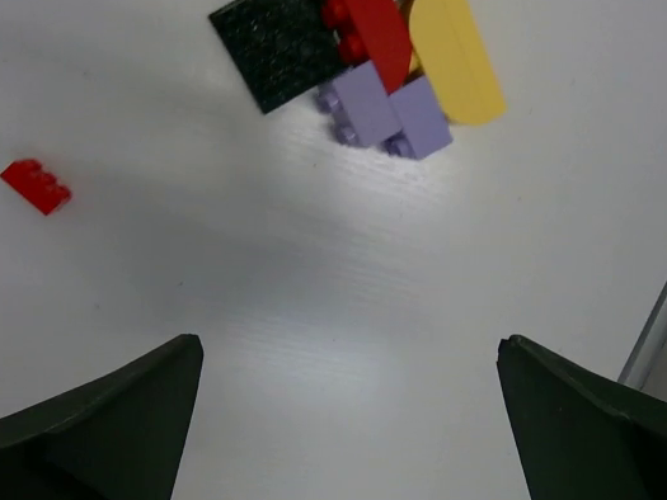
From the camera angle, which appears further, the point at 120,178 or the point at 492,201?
the point at 492,201

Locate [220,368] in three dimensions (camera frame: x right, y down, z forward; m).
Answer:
(-0.060, 0.064, 0.268)

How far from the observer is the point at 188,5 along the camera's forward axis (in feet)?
0.73

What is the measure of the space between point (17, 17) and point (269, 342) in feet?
0.60

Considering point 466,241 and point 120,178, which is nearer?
point 120,178

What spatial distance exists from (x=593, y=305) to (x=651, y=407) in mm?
234

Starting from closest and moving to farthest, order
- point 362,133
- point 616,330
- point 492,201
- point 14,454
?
point 14,454 → point 362,133 → point 492,201 → point 616,330

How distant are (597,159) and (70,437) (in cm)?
27.9

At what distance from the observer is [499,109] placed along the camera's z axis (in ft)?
0.74

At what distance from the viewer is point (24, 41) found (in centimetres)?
21.8

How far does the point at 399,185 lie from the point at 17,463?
0.21m

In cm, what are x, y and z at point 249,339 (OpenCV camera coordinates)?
(-4.4, 4.8, 26.6)

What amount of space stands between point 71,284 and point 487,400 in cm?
24.0

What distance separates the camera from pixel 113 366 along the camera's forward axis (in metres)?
0.26

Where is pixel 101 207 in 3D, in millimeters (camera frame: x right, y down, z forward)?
(-108, -20, 239)

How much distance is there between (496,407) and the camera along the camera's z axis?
0.996ft

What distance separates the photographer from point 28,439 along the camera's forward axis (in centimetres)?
7.5

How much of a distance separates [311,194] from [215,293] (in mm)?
70

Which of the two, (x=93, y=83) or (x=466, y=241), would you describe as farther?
(x=466, y=241)

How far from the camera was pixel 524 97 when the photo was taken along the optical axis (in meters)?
0.26

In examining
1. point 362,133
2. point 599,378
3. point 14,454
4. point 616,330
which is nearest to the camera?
point 14,454

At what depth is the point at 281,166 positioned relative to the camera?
0.25m

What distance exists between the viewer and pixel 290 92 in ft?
0.76
